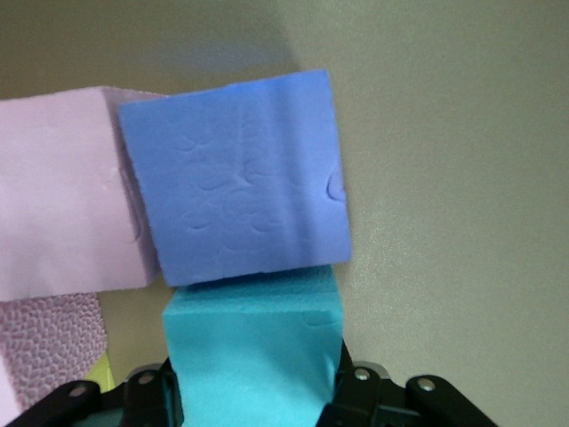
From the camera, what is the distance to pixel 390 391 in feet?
0.361

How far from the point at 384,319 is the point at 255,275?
0.088 m

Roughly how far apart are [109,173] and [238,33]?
86 millimetres

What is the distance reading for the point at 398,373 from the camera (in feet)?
0.620

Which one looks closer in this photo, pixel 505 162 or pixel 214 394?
pixel 214 394

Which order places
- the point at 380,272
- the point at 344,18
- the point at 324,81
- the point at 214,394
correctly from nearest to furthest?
1. the point at 324,81
2. the point at 214,394
3. the point at 344,18
4. the point at 380,272

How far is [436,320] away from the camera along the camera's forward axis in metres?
0.180

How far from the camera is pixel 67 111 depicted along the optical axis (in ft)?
0.309

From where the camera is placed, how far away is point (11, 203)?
0.100m

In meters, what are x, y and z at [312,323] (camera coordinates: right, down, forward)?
(0.008, 0.035, 0.110)

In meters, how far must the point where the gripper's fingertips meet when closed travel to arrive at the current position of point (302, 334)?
0.059

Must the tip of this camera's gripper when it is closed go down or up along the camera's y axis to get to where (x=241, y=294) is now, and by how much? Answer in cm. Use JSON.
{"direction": "up", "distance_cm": 3.3}

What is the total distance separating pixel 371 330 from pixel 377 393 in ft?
0.261

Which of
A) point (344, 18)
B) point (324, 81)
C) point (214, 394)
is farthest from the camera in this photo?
point (344, 18)

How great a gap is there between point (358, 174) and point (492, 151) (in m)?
0.062

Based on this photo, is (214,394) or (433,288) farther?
(433,288)

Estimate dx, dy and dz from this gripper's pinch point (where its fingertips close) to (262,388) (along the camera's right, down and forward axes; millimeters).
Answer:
(3, -1, -47)

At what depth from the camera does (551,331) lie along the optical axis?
181mm

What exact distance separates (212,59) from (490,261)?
0.536ft

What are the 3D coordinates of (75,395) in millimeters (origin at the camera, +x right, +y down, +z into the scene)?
(-63, 54, 102)

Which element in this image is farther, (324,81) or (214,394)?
(214,394)

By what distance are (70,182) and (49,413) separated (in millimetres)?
65

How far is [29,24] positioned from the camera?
5.72 inches

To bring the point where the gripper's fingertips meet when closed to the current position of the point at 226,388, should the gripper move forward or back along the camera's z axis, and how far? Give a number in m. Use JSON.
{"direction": "back", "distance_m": 0.047}

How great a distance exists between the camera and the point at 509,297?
0.176 metres

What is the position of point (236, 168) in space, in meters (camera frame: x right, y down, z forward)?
(-0.014, -0.013, 0.099)

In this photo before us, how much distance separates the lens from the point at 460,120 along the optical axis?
15.3 centimetres
